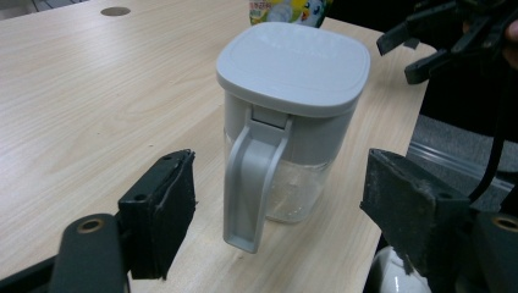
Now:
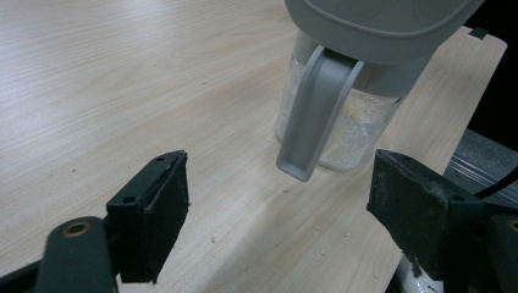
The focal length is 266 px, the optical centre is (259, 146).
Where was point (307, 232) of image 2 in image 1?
out of view
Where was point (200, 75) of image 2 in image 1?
[147, 136]
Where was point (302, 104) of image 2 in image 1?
[233, 191]
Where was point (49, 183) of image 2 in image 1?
out of view
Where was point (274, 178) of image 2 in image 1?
[228, 244]
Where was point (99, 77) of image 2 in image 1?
[38, 159]
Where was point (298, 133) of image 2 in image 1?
[237, 213]
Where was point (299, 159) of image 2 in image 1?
[245, 230]
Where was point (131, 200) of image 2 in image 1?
on the gripper
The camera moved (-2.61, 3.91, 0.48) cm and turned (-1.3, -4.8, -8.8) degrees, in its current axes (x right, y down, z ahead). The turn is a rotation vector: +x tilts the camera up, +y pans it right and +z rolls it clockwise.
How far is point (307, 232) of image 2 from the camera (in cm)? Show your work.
In image 1: out of view, so can't triangulate
Depth ≈ 15.8 cm
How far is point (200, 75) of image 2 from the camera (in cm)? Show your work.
In image 1: (147, 136)
Lens distortion: small
Without the rotation = (147, 136) rotated by (1.3, 4.8, 8.8) degrees = (175, 116)
Parallax in y = 116 - 75 = 41 px
Pixels from centre = 116 - 146 = -30 px
Depth = (focal length * move down - pixels from centre * move ahead) / parallax = (266 * 3.91 - (-30) * 0.48) / 41 = (1040.06 - (-14.4)) / 41 = 1054.46 / 41 = 25.7 cm
